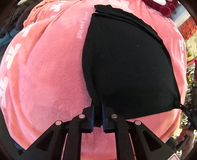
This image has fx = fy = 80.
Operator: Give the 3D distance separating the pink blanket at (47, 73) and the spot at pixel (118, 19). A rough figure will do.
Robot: 293 millimeters
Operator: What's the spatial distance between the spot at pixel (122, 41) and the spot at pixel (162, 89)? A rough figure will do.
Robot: 177 millimeters
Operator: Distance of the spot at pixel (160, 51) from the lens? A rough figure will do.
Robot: 223 millimeters
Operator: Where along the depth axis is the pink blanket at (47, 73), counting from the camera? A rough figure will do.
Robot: 129 millimeters
